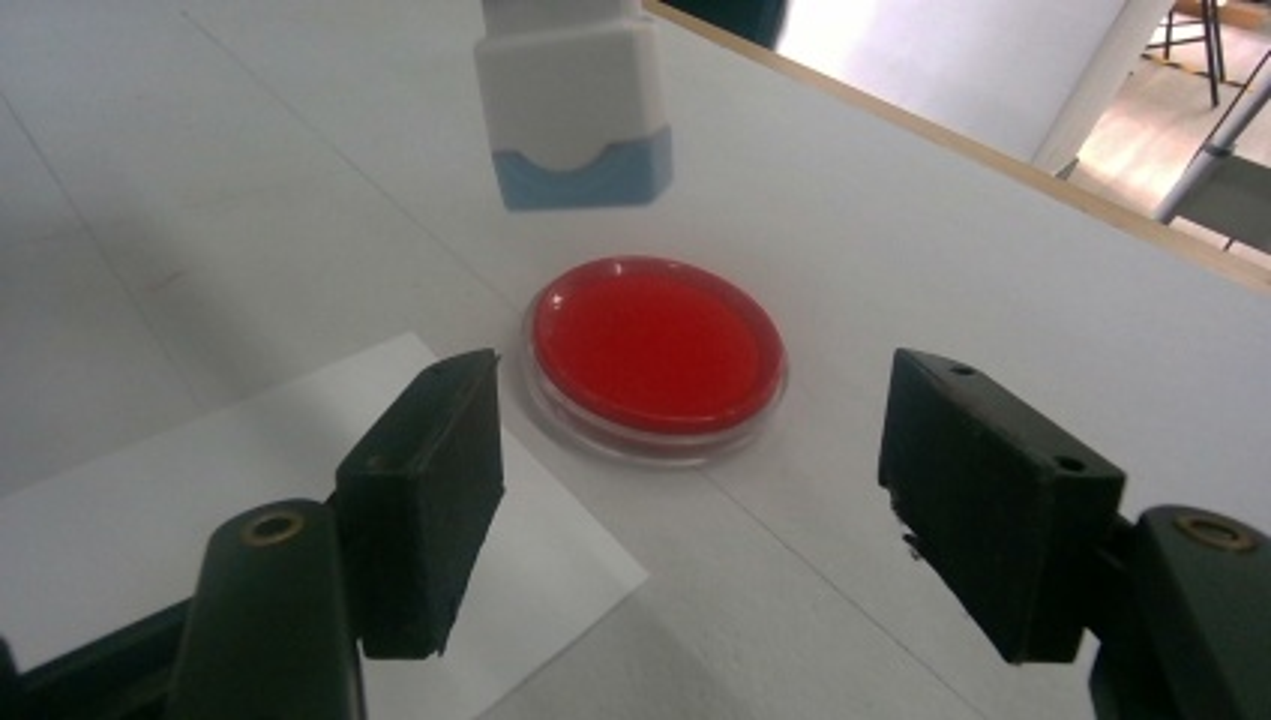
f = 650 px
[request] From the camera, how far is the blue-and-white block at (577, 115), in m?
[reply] 0.079 m
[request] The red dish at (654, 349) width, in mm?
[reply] 73 mm
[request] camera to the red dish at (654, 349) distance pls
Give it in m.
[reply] 0.191 m
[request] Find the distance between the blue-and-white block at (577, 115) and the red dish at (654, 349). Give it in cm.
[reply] 11.6 cm
